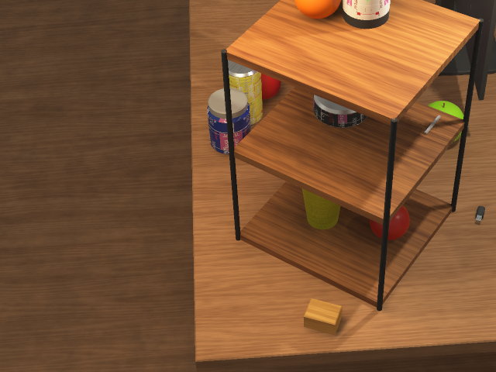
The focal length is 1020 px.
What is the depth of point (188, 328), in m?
2.311
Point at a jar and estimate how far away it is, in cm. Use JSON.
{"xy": [219, 118], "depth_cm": 173.4}
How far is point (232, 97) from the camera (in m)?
1.747
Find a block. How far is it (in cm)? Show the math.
Pixel: (322, 316)
Edge pixels: (305, 312), (339, 321)
Size in pixels = √((339 − 305)² + (321 − 312)²) = 35 px
Physical size ≈ 5.1 cm
Distance = focal length × physical size / size in pixels = 1020 × 5.1 / 35 = 148.6 cm
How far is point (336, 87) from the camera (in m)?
1.317
